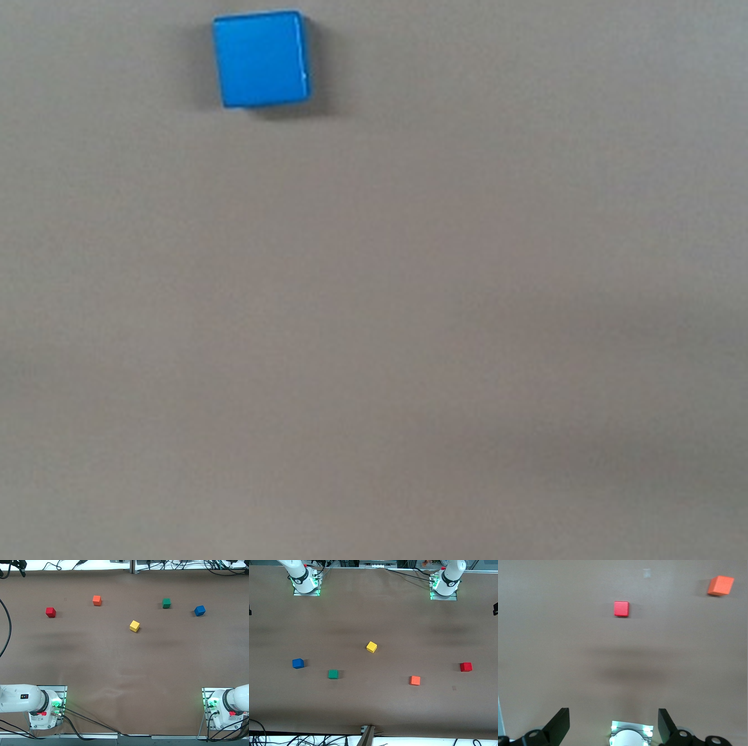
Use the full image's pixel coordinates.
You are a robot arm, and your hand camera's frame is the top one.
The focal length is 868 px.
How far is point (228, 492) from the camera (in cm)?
64.1
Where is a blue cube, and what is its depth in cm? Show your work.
Position in the image: (260, 61)
Endpoints: (215, 64), (310, 55)
Size in the image = √((310 − 215)² + (64 − 55)²) = 95 px
Physical size ≈ 5.4 cm
Distance = focal length × physical size / size in the image = 868 × 5.4 / 95 = 49.3 cm
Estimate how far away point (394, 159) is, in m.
0.559
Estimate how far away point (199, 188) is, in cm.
56.4
